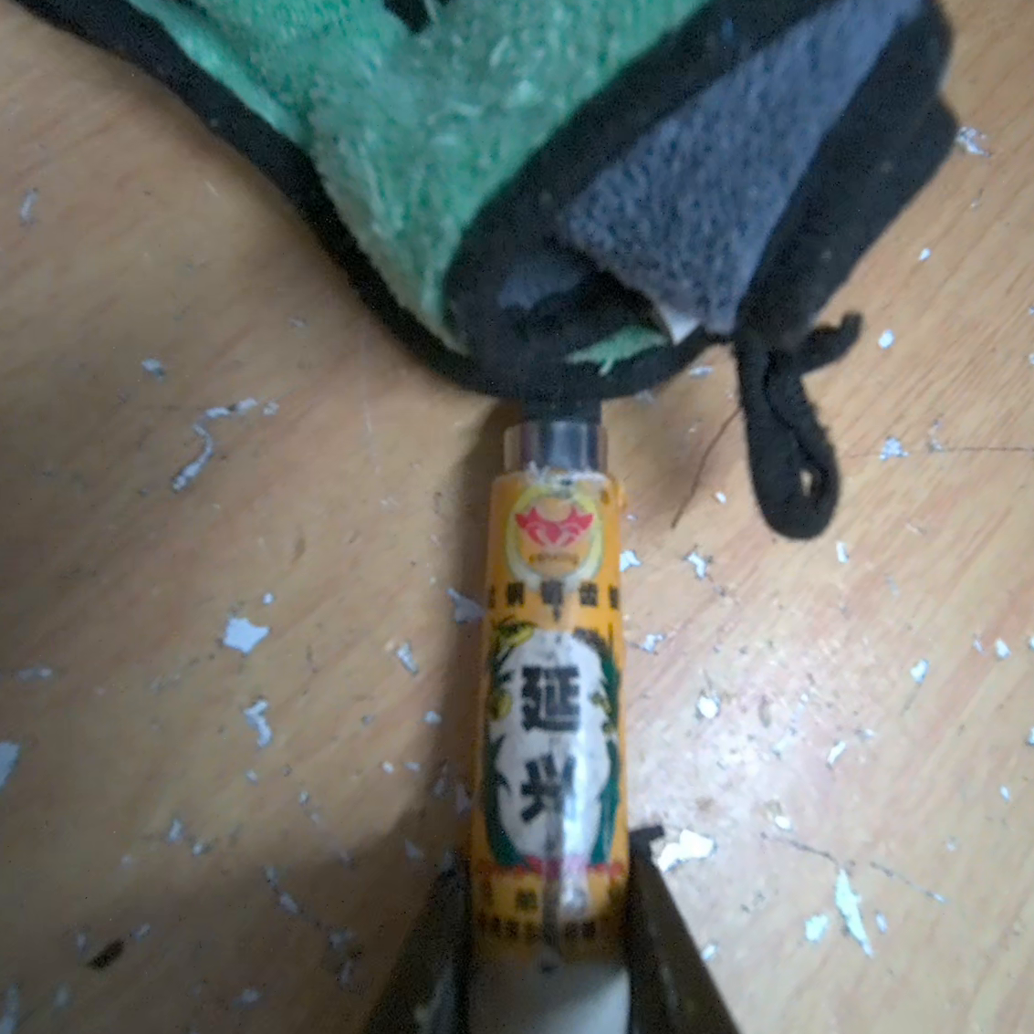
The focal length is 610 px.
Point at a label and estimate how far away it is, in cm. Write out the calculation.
Position in the image: (548, 819)
Edges: (481, 715), (621, 715)
Size in the image = 621 - 481 = 140 px
Physical size ≈ 1.9 cm
Depth = focal length * physical size / size in the image = 610 * 1.9 / 140 = 8.3 cm
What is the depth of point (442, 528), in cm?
10.3
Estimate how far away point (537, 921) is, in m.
0.077
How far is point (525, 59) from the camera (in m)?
0.072
